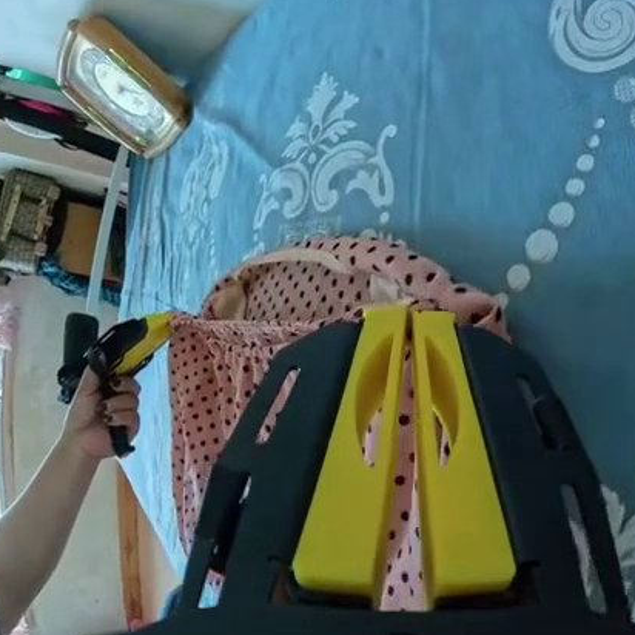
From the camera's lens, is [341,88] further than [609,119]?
Yes

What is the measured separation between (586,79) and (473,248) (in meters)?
0.161

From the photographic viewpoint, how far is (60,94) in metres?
1.450

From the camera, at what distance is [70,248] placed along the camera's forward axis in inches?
120.15

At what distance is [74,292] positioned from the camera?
11.236 feet

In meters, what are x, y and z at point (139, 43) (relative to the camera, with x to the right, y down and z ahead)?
(-0.561, -0.794, 1.108)

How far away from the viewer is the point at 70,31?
3.136ft

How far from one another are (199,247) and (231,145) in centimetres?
21.9

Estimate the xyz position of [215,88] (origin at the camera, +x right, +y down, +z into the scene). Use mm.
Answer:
(-279, -572, 1015)

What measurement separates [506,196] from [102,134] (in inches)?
71.00

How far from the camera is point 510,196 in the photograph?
0.300 m

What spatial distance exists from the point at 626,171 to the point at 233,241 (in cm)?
62.9

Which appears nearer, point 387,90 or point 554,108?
point 554,108

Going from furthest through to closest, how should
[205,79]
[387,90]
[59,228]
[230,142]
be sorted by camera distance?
[59,228] → [205,79] → [230,142] → [387,90]

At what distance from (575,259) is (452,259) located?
110 millimetres

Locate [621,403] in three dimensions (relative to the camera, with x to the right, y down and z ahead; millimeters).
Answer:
(179, 52, 211)

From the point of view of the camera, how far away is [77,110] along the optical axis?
4.986ft

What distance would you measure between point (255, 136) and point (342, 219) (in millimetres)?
354

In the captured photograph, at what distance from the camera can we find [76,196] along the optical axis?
310.5 cm

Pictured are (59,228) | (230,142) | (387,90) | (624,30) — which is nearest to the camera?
(624,30)

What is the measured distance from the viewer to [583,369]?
0.236 metres

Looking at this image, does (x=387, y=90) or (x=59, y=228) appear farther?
(x=59, y=228)

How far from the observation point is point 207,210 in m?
0.898
